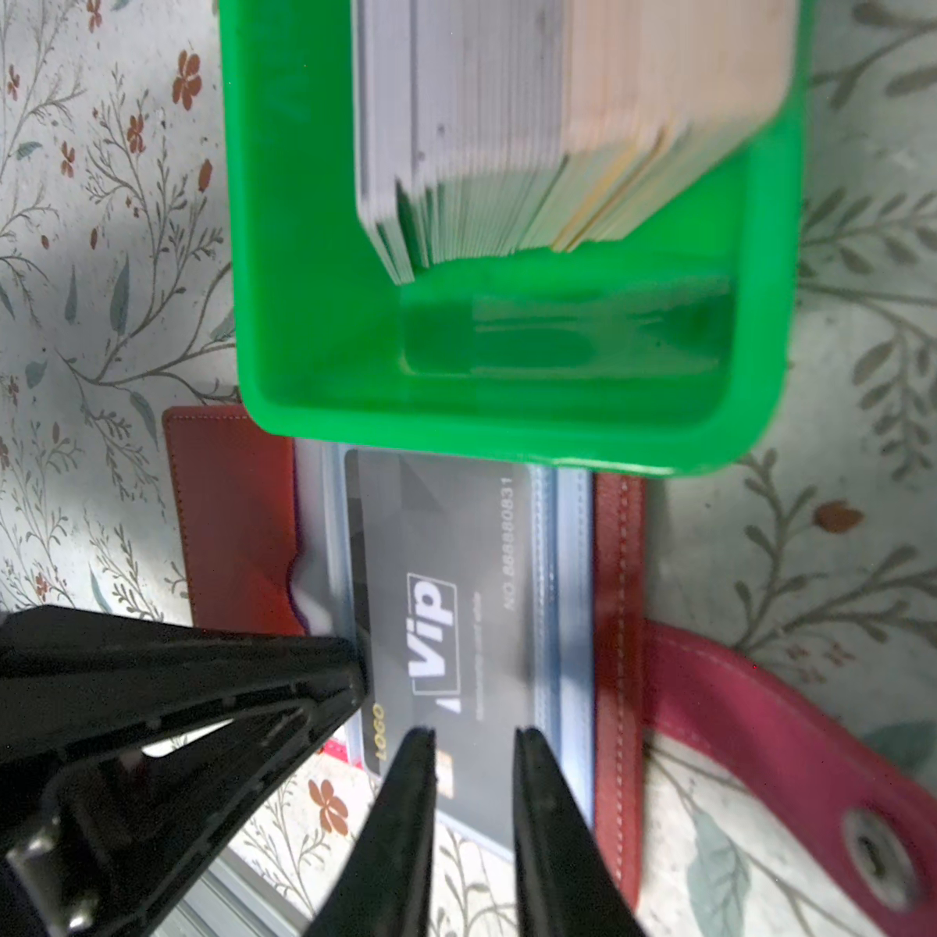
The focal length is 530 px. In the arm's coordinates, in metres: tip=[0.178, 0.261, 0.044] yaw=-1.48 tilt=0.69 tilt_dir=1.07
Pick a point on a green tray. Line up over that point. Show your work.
Green tray: at (607, 356)
Going straight down, the gripper lands at: (530, 697)
Gap right in the image ~ 0.013 m
Gap up in the image ~ 0.067 m
Image right, in the arm's axes = (cos(yaw), sin(yaw)) = (cos(-1.48), sin(-1.48)) = (0.091, -0.996)
Image up, in the arm's axes = (-sin(yaw), cos(yaw)) = (0.996, 0.091)
Move = gap right * image right + gap up * image up = 0.013 * (0.091, -0.996) + 0.067 * (0.996, 0.091) = (0.068, -0.007) m
Goal = tip + move = (0.178, 0.261) + (0.068, -0.007) = (0.246, 0.254) m
Distance to move = sqrt(0.068**2 + (-0.007)**2) = 0.068 m
Lined up to begin with (within 0.02 m)? 0.068 >= 0.02, so no
